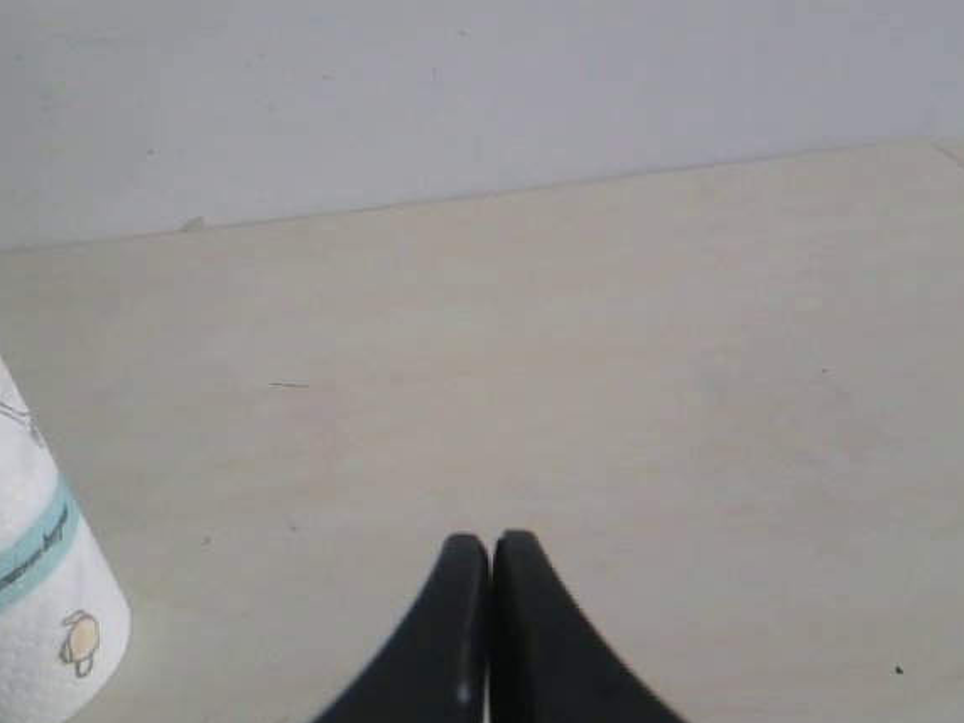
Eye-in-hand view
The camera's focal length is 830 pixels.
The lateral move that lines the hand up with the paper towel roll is 15.6 cm left.
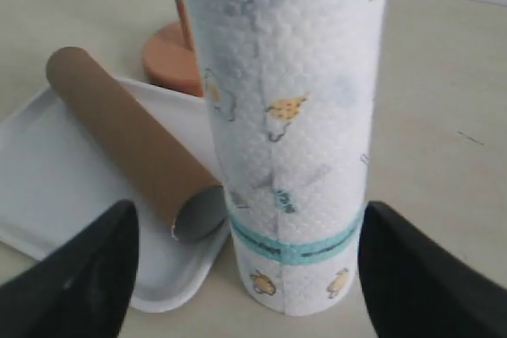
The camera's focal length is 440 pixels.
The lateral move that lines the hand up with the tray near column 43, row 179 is 18.0 cm left.
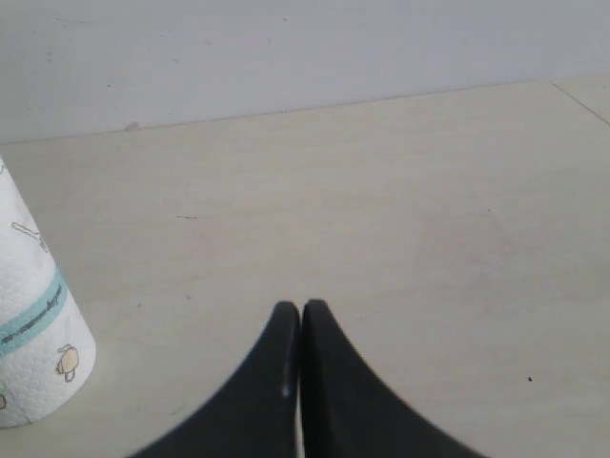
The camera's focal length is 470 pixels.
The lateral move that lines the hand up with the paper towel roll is 15.7 cm left.
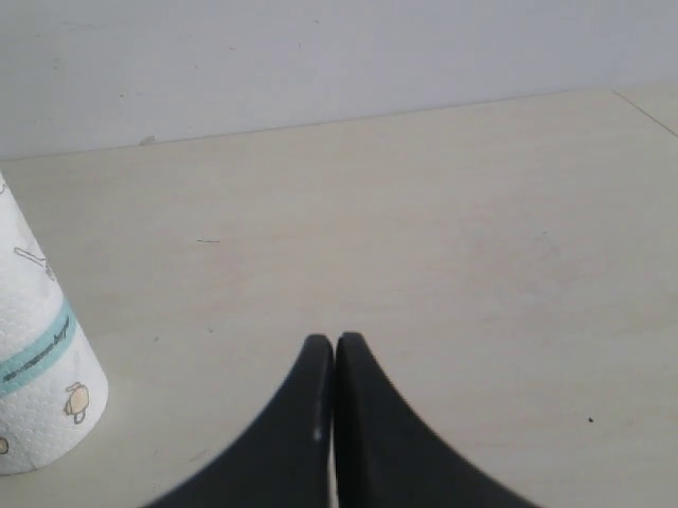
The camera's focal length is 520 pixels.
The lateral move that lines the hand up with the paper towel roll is 15.6 cm left.
